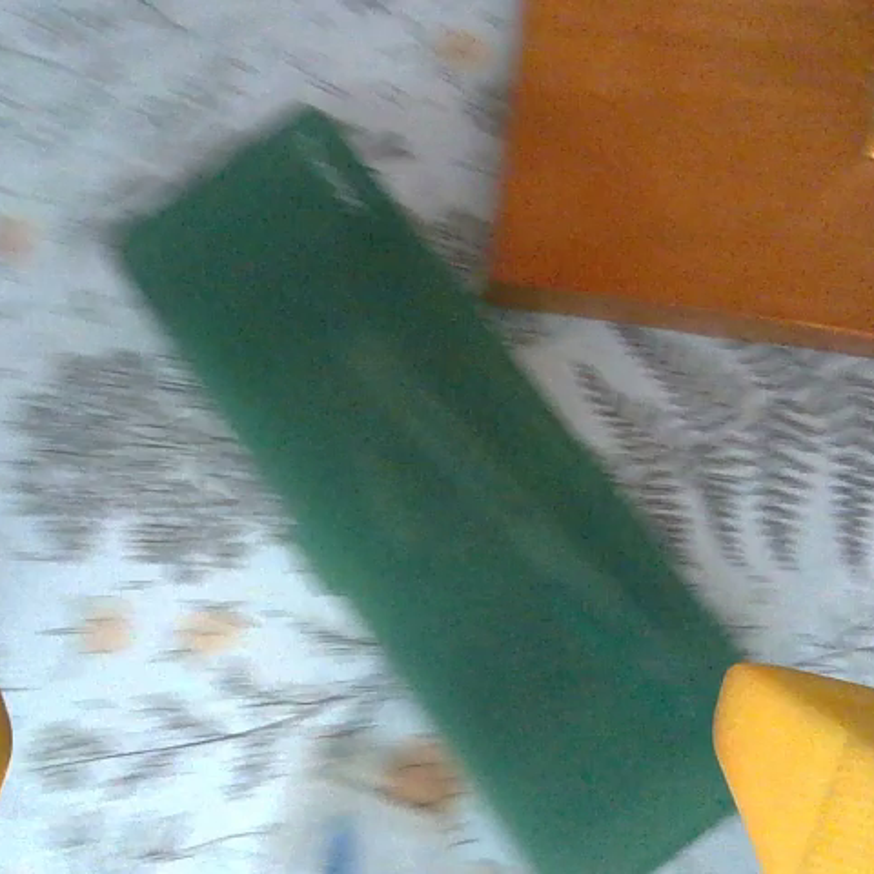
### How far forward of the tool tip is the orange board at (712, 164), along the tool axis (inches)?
5.1

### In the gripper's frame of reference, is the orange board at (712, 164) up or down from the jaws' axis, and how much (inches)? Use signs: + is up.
+2.3

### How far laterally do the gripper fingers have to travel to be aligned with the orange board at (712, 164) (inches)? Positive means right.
+3.7

